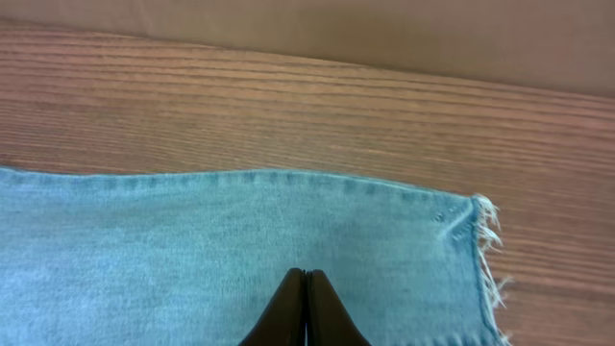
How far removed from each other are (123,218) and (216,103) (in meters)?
0.11

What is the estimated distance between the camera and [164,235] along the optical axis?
0.703ft

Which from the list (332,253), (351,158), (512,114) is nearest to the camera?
(332,253)

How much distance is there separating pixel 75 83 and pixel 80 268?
151 millimetres

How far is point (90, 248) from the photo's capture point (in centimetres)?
20.8

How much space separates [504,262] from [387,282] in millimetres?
88

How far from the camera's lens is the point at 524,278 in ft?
0.72

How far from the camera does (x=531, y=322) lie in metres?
0.21

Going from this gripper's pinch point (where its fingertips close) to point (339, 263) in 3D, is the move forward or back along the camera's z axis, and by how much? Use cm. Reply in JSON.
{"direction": "forward", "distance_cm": 12.0}

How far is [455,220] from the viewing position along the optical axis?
0.758 feet

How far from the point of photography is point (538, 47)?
0.26 m

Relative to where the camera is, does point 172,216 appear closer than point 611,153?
Yes

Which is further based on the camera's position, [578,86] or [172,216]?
[578,86]

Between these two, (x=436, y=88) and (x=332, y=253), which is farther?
(x=436, y=88)

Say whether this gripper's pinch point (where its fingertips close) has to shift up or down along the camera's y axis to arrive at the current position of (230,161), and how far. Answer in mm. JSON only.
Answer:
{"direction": "up", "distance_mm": 42}

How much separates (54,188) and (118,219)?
2.12 inches

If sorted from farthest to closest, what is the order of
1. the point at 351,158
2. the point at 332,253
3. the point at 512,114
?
the point at 512,114, the point at 351,158, the point at 332,253

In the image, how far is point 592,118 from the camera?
10.82 inches

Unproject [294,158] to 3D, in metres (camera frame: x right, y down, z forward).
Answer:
(-0.008, -0.011, 0.242)

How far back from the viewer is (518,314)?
210 millimetres

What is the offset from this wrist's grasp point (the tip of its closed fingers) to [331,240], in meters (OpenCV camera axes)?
(0.019, 0.014, 0.126)

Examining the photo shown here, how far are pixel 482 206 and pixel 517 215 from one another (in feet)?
0.09

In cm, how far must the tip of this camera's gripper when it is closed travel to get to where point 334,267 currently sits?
12.5

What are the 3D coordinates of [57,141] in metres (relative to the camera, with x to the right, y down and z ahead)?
(-0.188, -0.023, 0.234)

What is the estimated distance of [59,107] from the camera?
0.24 metres

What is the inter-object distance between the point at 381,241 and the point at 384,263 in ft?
0.05

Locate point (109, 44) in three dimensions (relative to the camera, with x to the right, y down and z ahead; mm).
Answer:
(-171, -111, 270)
